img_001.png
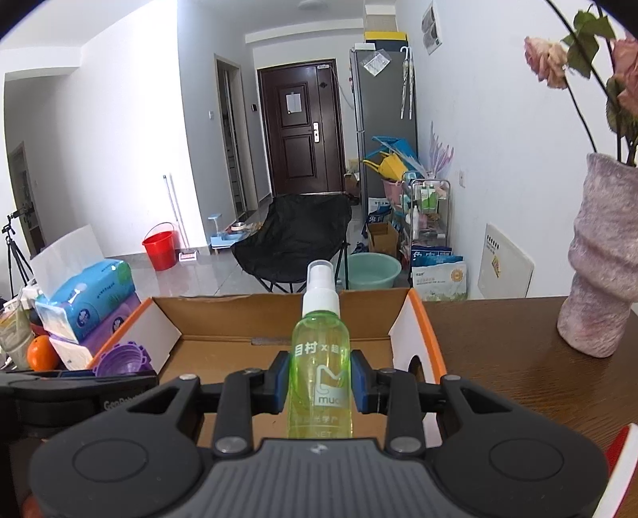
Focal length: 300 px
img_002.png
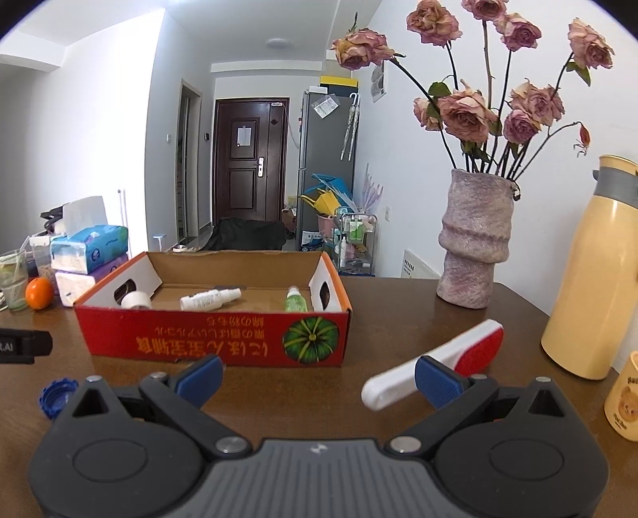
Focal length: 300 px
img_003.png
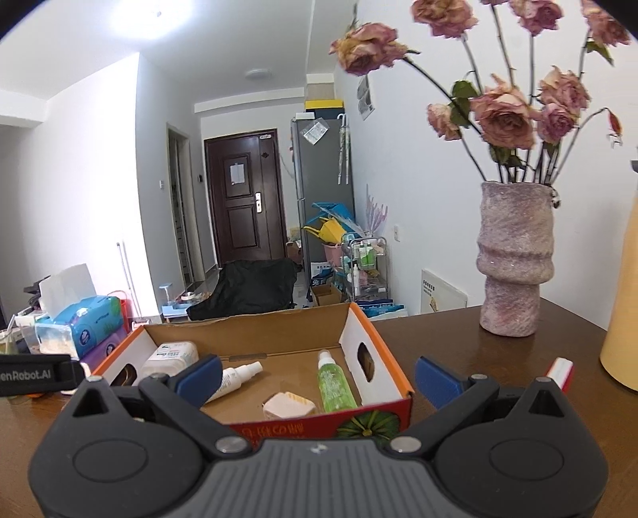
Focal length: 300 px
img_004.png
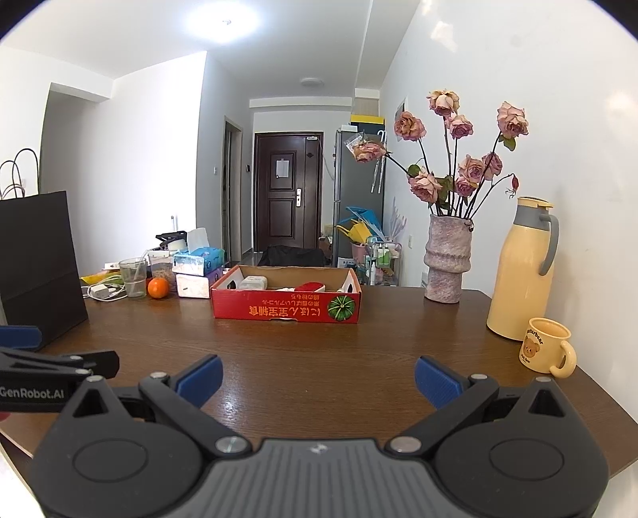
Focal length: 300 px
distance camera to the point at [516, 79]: 0.63 meters.
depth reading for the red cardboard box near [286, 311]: 0.64 meters.
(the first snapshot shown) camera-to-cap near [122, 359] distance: 0.20 meters.
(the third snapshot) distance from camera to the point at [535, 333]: 0.40 meters.
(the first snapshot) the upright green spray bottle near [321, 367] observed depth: 0.13 meters.
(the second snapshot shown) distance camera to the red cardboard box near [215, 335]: 0.30 meters.
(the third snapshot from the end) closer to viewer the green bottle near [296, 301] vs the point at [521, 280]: The green bottle near [296, 301].
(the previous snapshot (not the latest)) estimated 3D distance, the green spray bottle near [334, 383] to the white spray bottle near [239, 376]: 0.12 meters.
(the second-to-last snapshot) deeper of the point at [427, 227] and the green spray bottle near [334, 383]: The point at [427, 227].
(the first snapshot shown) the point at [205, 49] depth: 2.16 meters.
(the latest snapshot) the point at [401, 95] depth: 2.23 meters.
